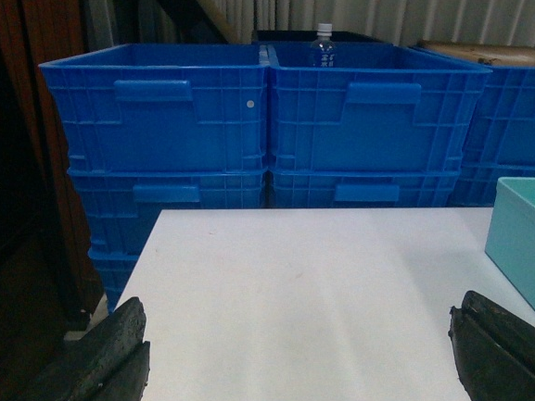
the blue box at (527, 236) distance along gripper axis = 0.27m
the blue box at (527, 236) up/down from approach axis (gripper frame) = 0.15m down
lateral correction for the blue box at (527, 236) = right
